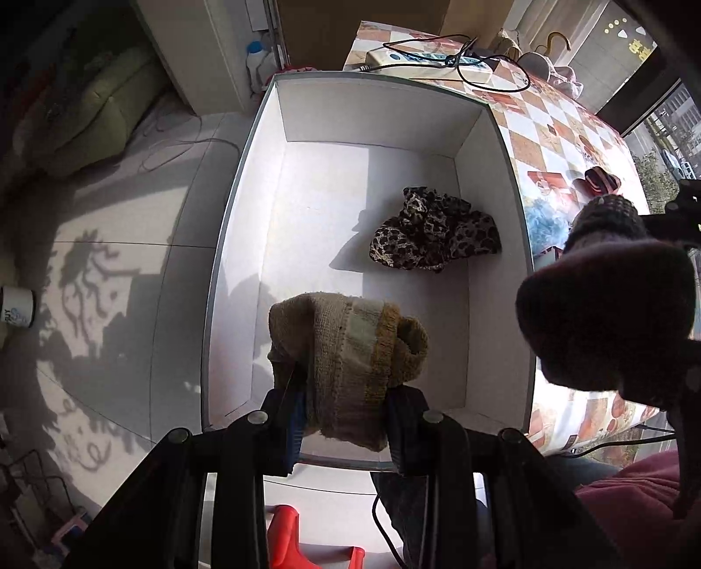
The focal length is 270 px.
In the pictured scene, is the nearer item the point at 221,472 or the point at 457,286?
the point at 221,472

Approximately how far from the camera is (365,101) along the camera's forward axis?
0.21 meters

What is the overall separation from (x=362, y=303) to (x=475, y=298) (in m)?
0.17

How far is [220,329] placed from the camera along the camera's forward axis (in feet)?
0.49

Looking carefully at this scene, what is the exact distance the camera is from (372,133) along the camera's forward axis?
250 mm

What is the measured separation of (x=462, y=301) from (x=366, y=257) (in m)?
0.10

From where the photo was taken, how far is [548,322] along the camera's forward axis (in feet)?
0.20

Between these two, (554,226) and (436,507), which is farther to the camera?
(554,226)

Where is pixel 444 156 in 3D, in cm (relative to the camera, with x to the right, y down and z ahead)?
(11.9, -16.8, 27.0)

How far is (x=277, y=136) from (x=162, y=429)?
100.6cm

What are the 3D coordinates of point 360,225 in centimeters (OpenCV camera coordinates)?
(1.6, -7.0, 25.1)

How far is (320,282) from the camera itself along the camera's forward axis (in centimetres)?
24.0

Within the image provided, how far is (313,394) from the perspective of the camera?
0.09 meters

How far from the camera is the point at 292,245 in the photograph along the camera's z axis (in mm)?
245

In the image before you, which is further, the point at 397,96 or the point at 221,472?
the point at 397,96

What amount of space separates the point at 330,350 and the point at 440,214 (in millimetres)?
172

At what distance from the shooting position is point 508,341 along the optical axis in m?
0.17
